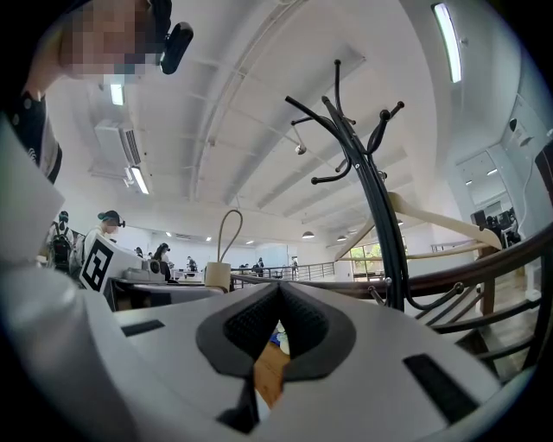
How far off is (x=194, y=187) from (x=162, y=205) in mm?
1579

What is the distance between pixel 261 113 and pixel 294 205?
3.485 meters

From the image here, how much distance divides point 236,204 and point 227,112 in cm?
319.4

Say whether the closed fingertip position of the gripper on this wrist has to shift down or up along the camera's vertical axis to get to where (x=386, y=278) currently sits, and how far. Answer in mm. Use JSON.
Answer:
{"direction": "down", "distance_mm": 53}

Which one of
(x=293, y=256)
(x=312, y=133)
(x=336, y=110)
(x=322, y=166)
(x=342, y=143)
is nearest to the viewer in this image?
(x=342, y=143)

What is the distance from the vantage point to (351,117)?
2.113m

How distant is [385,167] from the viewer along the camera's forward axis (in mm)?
3131

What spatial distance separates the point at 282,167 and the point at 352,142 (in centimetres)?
336.3

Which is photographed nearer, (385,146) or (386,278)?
(386,278)

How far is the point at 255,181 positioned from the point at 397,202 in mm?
3904

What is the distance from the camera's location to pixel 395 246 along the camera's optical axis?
0.192 metres

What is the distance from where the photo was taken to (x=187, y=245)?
415.1cm

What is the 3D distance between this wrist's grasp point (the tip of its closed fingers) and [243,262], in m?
5.057

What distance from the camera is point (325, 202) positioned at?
4905 millimetres

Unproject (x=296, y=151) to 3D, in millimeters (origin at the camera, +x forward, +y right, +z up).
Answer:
(2050, 304, 1157)

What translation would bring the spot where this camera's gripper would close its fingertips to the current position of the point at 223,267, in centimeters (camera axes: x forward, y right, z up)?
(2.8, -5.5, 0.0)

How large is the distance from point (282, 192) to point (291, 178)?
59.0 cm

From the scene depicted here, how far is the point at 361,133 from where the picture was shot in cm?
240.9

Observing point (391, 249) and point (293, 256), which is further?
point (293, 256)

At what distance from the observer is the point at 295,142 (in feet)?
6.799

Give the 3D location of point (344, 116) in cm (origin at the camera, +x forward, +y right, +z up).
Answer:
(31.0, 19.8, 31.2)

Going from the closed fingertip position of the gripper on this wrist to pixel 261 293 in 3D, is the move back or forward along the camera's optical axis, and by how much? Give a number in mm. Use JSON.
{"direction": "back", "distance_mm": 21}

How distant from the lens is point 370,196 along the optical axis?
23.4cm

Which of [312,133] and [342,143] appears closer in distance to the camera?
[342,143]

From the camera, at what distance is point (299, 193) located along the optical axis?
4.544 meters

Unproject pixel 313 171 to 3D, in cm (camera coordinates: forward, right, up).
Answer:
(355.7, 98.7, 139.4)

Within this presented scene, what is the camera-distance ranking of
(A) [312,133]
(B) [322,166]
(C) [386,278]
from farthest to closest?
1. (B) [322,166]
2. (A) [312,133]
3. (C) [386,278]
